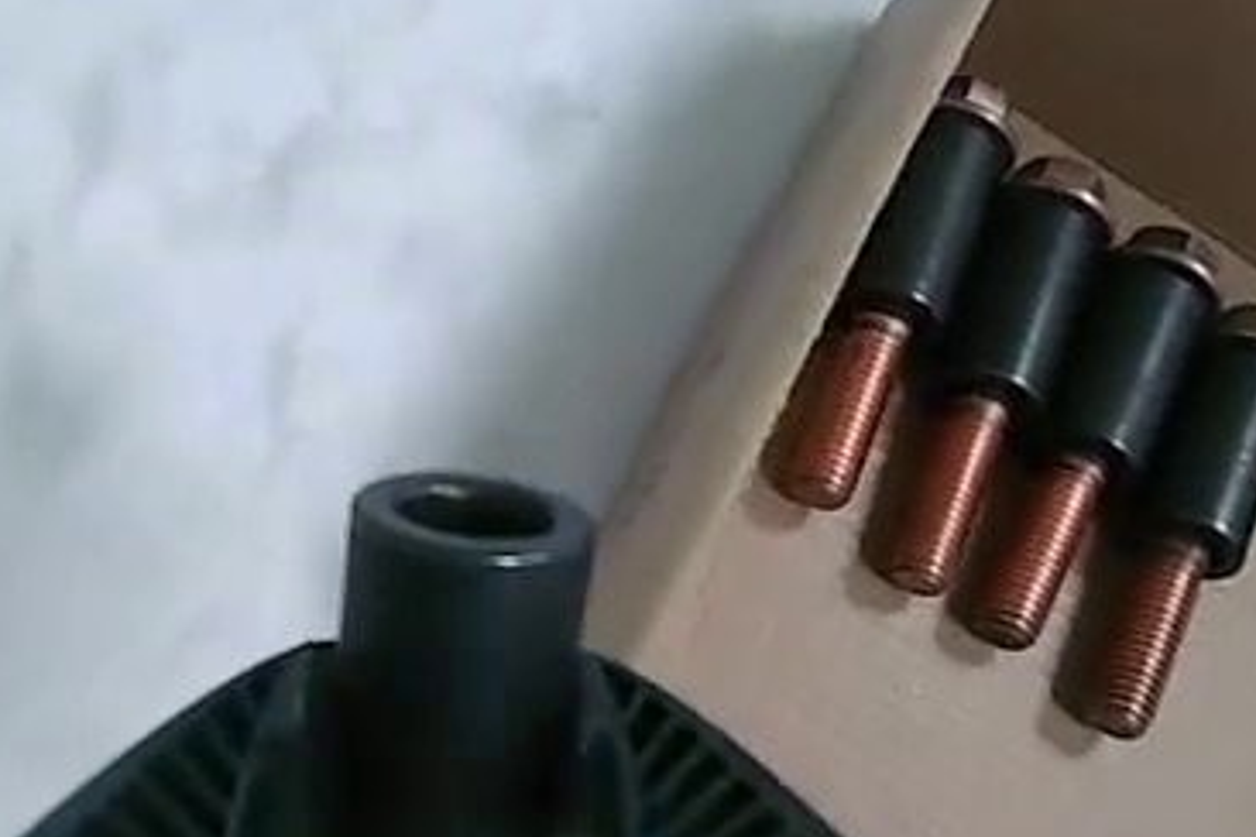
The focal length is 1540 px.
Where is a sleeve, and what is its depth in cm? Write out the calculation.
Pixel: (464, 605)
Opposite edges: (309, 718), (577, 731)
Span in pixels = √((577 - 309)² + (731 - 718)²) = 268 px
Actual span ≈ 2.2 cm
Distance from the camera = focal length · actual span / span in pixels = 1540 · 2.2 / 268 = 12.6 cm
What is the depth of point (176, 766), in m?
0.12
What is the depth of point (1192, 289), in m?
0.24
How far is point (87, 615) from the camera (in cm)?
20.1
